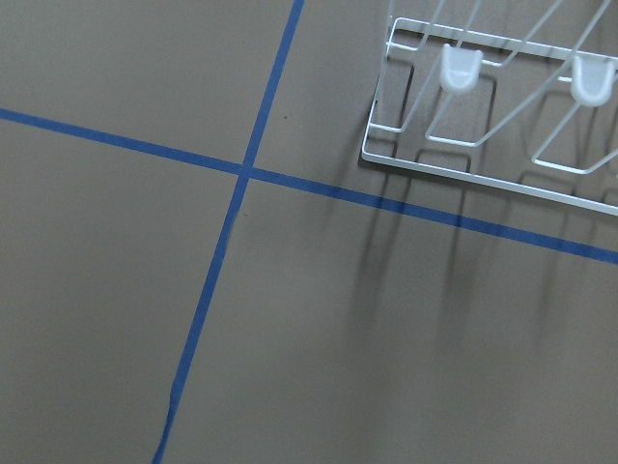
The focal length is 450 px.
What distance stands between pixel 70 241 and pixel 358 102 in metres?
0.284

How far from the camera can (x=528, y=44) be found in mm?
389

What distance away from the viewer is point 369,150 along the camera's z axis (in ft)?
1.272

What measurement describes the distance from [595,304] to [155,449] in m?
0.365

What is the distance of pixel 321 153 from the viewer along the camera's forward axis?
1.284 ft

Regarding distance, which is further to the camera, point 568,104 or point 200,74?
point 200,74

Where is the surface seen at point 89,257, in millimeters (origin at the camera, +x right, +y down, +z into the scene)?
(-194, 24, 392)

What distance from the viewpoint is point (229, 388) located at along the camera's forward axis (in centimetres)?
36.0

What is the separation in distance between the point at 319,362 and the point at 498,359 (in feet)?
0.459

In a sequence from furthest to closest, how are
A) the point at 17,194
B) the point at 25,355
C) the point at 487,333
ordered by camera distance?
the point at 17,194 > the point at 25,355 > the point at 487,333

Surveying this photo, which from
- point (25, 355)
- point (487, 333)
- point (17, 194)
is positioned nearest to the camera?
point (487, 333)

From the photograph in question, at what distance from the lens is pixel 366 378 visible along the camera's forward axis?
0.353 m

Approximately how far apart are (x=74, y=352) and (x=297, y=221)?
0.717ft

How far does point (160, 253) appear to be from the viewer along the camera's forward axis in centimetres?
38.7

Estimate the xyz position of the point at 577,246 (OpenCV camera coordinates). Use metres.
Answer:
(0.215, 0.012, 0.358)

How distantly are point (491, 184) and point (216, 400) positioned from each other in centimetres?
28.6

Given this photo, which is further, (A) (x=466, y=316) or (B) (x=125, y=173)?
(B) (x=125, y=173)

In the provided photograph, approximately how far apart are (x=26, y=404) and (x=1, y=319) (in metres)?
0.077

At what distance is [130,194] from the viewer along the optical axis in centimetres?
40.0

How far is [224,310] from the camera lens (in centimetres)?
37.2

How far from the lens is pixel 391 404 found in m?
0.347

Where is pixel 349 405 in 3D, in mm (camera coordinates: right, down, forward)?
(30, 137, 350)

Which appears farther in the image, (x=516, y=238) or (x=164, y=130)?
(x=164, y=130)
